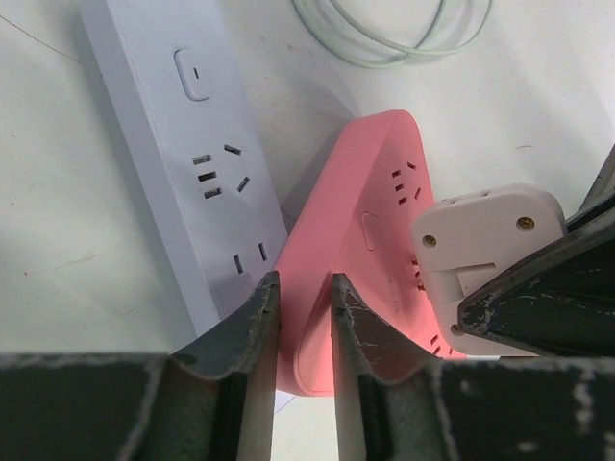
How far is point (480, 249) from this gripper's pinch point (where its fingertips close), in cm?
6.6

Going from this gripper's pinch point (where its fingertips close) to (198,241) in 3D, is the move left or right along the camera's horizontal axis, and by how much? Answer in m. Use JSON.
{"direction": "left", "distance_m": 0.038}

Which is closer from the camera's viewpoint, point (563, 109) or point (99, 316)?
point (99, 316)

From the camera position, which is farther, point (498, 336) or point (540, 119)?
point (540, 119)

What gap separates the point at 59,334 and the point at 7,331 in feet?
0.056

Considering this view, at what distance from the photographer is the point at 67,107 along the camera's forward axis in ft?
0.519

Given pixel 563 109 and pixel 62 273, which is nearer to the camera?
pixel 62 273

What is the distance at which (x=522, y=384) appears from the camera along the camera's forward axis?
33mm

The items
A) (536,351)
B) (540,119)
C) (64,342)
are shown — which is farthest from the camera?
(540,119)

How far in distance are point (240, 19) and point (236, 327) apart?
149 millimetres

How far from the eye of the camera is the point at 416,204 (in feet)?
0.641

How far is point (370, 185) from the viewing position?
6.72 inches

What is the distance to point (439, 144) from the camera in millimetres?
243

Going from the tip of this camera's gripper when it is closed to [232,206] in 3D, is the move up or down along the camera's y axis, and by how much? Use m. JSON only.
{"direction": "up", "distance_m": 0.029}

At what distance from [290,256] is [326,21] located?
12.2cm

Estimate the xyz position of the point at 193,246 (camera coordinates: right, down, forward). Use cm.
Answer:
(-4.0, 0.6, 14.6)

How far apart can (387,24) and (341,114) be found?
0.191 ft

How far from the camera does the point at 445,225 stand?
0.516ft

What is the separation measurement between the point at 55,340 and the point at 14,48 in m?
0.110

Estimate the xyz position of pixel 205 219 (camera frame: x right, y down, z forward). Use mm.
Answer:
(-37, -4, 149)

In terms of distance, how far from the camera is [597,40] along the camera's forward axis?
307 mm

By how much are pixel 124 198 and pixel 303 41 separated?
11.1 cm

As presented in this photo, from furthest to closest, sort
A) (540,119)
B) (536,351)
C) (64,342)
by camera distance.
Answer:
(540,119) > (64,342) > (536,351)

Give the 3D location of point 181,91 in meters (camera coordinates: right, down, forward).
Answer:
(-0.044, -0.048, 0.144)

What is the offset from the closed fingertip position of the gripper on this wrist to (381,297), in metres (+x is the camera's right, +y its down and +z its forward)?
(0.031, 0.009, 0.024)

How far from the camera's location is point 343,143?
193mm

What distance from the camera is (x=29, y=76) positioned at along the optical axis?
0.152m
